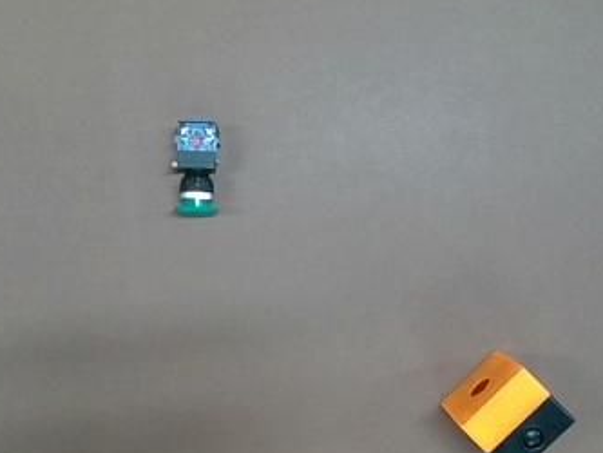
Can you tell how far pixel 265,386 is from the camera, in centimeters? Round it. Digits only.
63

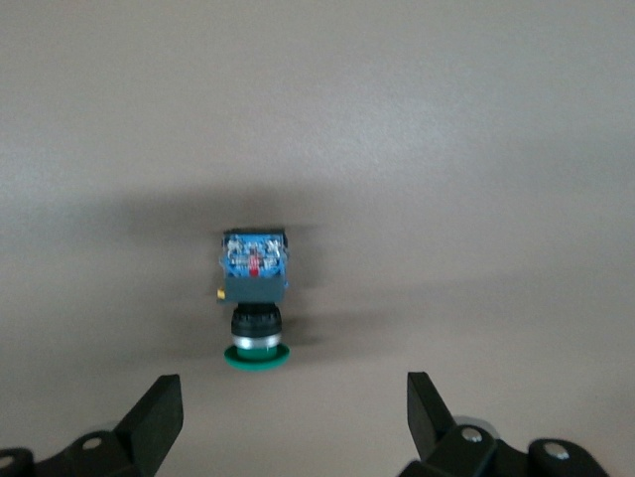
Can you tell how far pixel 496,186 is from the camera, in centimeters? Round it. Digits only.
23

